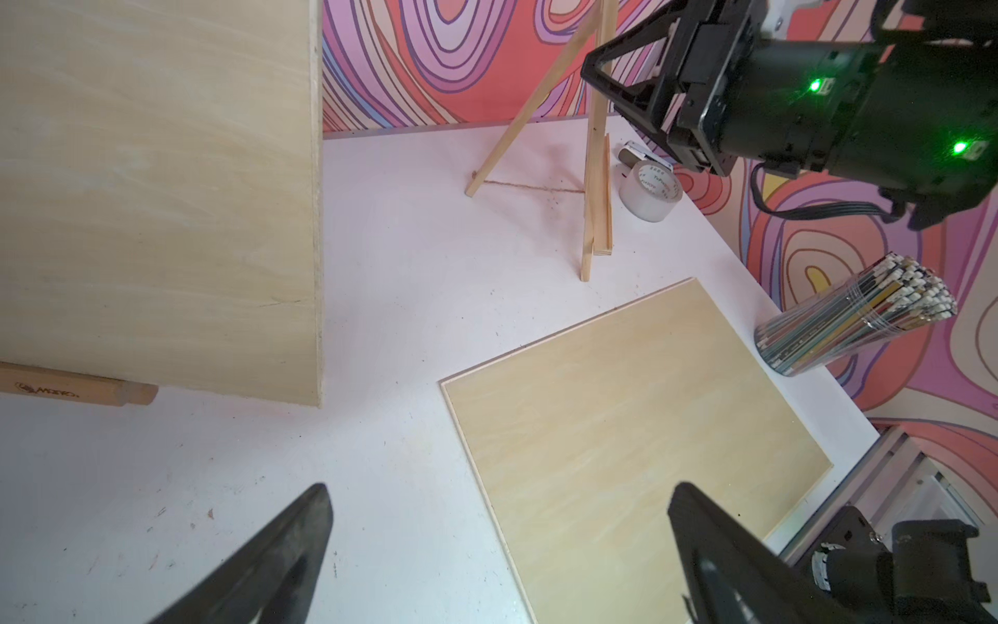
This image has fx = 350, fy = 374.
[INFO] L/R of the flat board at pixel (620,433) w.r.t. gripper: right
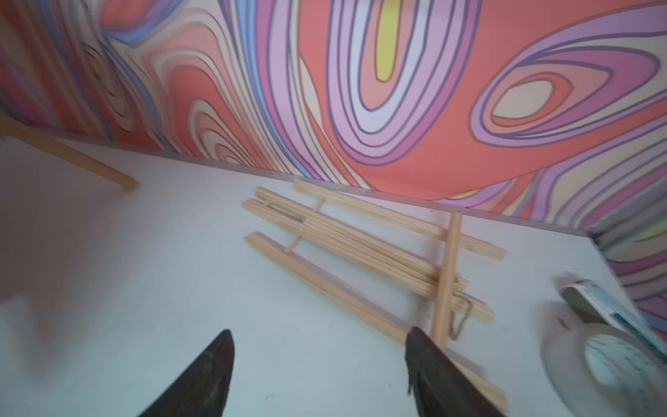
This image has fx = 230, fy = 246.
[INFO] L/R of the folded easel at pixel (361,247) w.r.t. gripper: right
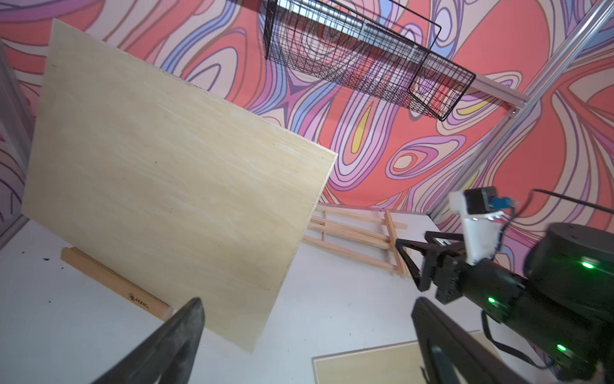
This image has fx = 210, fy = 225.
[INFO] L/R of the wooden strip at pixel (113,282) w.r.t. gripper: left
